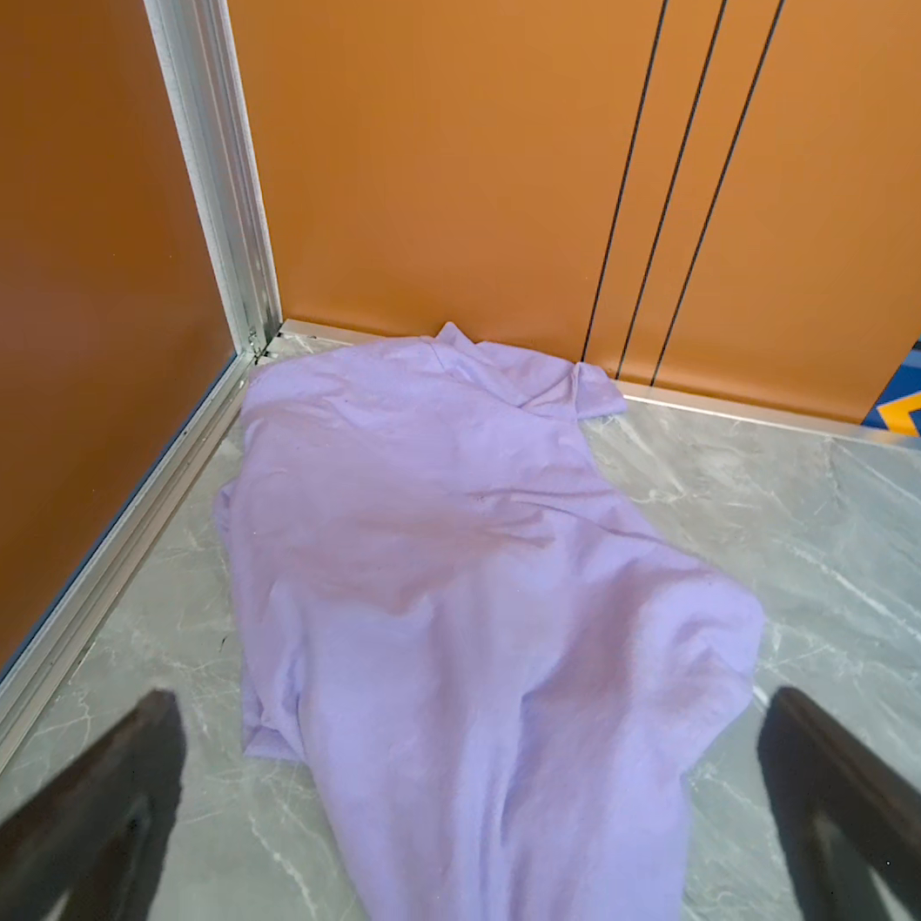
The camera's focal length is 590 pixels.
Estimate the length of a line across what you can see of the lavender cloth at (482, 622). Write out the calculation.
True span: about 31.6 cm
Opposite edges: (238, 622), (762, 622)
Apparent span = 762 - 238 = 524 px
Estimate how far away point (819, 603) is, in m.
0.413
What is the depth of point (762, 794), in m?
0.328
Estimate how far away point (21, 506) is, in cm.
38.4
